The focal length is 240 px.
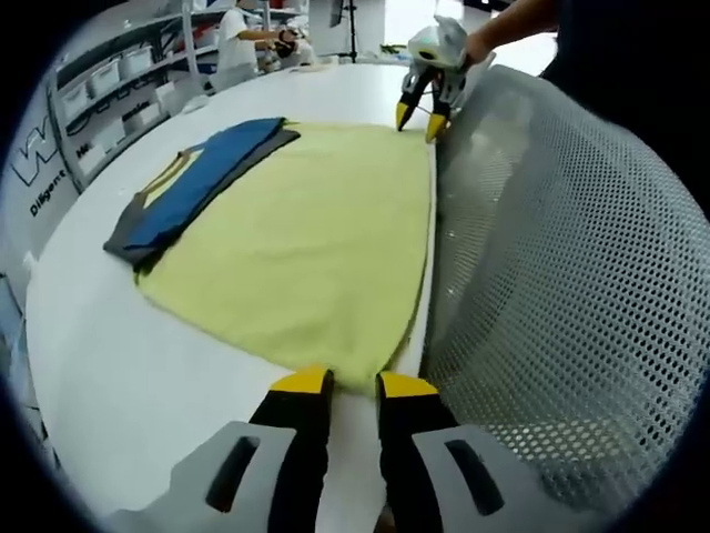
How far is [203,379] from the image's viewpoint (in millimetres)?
114

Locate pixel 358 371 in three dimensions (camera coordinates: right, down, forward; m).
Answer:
(0.000, 0.060, 0.125)

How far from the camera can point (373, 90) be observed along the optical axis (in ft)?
1.839

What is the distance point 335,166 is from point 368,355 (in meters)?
0.211

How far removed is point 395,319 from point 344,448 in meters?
0.085

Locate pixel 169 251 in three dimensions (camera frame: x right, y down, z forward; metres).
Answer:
(-0.188, -0.014, 0.176)

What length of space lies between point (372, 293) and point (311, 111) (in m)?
0.437

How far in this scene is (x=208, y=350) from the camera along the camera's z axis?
0.416ft

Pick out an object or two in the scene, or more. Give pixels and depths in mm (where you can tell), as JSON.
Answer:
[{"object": "white table", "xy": [111, 366]}, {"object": "person", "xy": [239, 28]}, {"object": "large yellow-green cloth", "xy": [300, 244], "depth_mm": 182}]

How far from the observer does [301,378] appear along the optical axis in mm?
97

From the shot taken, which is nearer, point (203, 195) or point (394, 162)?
point (203, 195)

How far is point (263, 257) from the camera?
17.4 cm

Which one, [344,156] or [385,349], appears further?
[344,156]

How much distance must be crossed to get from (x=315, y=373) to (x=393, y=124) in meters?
0.393

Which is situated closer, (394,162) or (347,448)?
(347,448)

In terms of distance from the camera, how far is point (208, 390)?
111 mm

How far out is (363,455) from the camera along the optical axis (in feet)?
0.314

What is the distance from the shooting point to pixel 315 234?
7.43 inches
